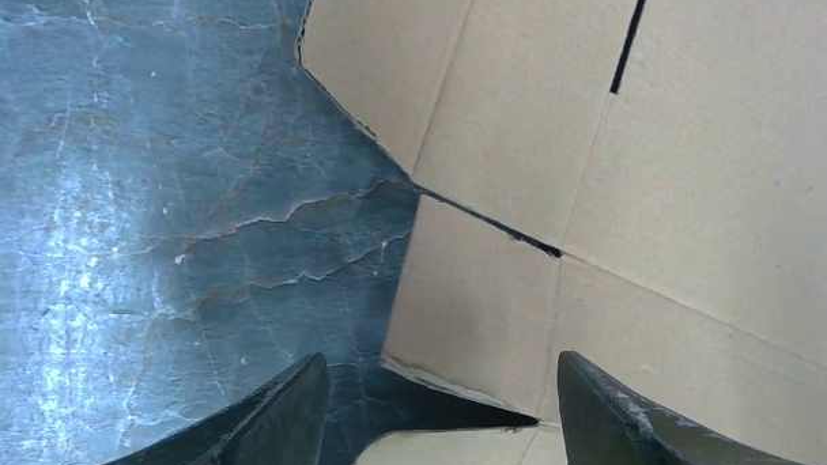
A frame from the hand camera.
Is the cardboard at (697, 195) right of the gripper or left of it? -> right
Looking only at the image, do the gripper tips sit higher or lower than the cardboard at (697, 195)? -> lower
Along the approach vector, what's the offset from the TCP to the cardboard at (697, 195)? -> 9 centimeters
